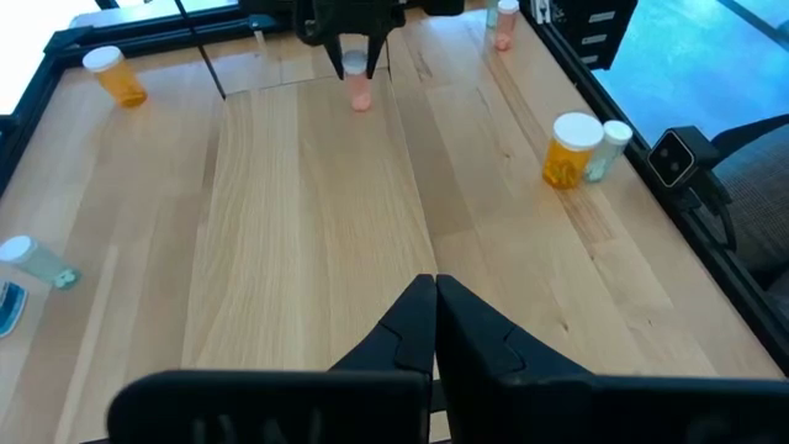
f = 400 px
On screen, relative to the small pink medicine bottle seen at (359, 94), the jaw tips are lower.
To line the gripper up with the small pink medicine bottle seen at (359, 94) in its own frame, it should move 5 cm left and 4 cm up.
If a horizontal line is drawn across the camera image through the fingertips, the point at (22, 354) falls below it.
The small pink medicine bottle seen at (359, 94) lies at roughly 42 cm from the camera.
